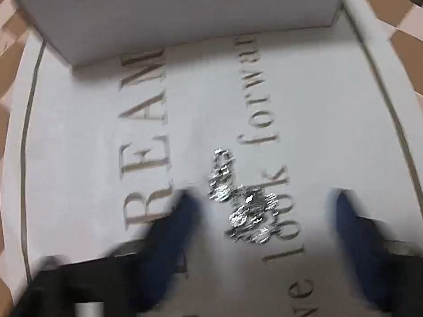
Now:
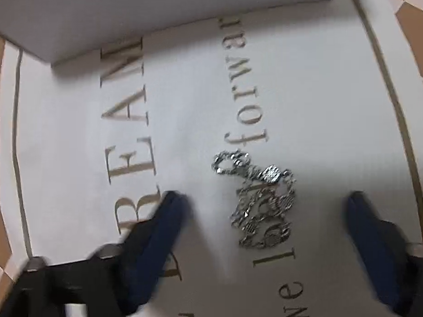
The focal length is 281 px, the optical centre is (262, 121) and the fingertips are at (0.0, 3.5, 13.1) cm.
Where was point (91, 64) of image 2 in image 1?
[112, 70]
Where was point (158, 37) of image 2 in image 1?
[178, 49]
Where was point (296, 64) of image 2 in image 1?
[303, 78]
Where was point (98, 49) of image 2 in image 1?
[120, 57]
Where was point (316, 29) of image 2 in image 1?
[319, 50]
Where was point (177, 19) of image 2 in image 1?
[198, 34]
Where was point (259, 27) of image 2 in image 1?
[270, 46]
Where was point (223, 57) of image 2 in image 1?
[237, 69]
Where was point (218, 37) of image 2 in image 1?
[234, 52]
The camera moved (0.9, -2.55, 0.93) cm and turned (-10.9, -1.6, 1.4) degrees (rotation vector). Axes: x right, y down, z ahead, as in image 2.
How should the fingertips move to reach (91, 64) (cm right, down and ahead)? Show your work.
In image 1: (112, 70)
Lens distortion: large, but it mostly cancels out here
With the camera's turn undone = (112, 70) rotated by (10.9, 1.6, -1.4) degrees = (112, 17)
Parallax in y = 17 - 64 = -47 px
Pixels from centre = 17 - 121 = -104 px
Depth = (focal length * move down - pixels from centre * move ahead) / parallax = (281 * (-2.55) - (-104) * 0.93) / (-47) = (-716.55 - (-96.72)) / (-47) = -619.83 / (-47) = 13.2 cm
Right of the camera ≈ -9.5 cm
Down from the camera ≈ -3.1 cm
From the fingertips = (right, down, depth) - fingertips = (-9.5, -3.1, 13.2) - (0.0, 3.5, 13.1) = (-9.5, -6.6, 0.1) cm
If I closed now, would that point be between the fingertips? no
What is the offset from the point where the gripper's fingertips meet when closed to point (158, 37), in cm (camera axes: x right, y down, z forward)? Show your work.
In image 1: (178, 49)
Lens distortion: too large to triangulate
Estimated depth ≈ 14.2 cm
Right of the camera ≈ -5.7 cm
Down from the camera ≈ -4.6 cm
From the fingertips = (right, down, depth) - fingertips = (-5.7, -4.6, 14.2) - (0.0, 3.5, 13.1) = (-5.7, -8.1, 1.1) cm
If I closed now, would that point be between the fingertips? no
